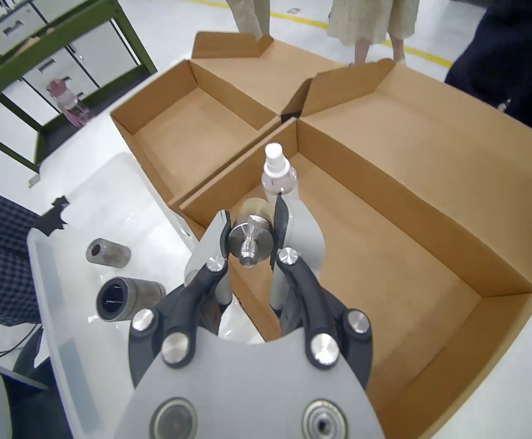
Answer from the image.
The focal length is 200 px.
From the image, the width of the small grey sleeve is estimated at 4 centimetres.
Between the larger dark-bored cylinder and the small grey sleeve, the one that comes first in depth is the larger dark-bored cylinder.
